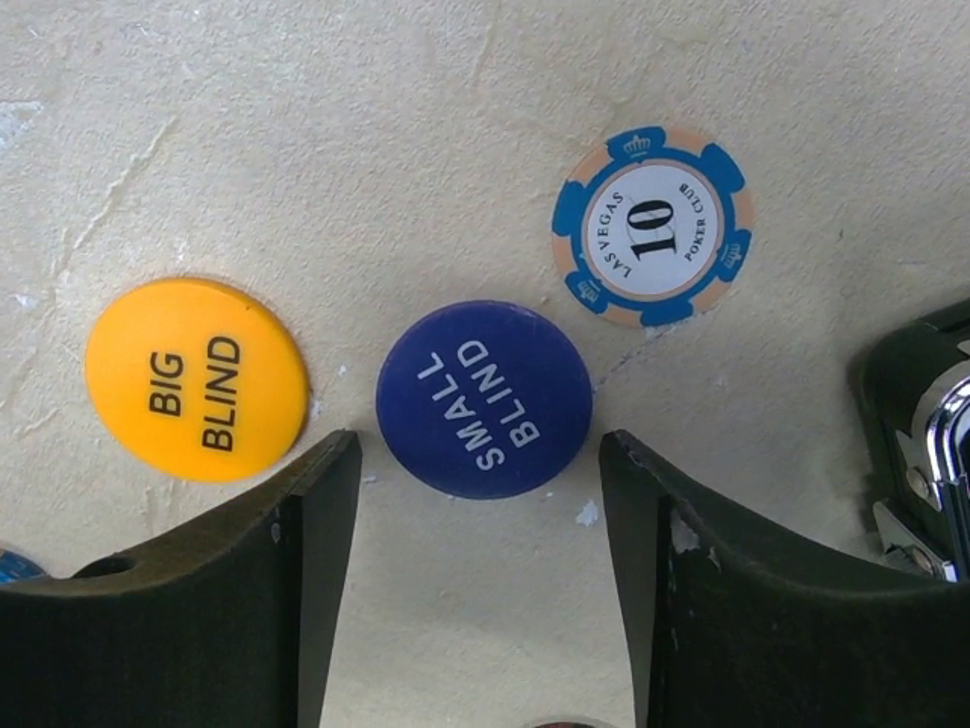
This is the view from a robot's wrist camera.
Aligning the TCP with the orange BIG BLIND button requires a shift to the left.
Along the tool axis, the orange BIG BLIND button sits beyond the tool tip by 0.9 centimeters.
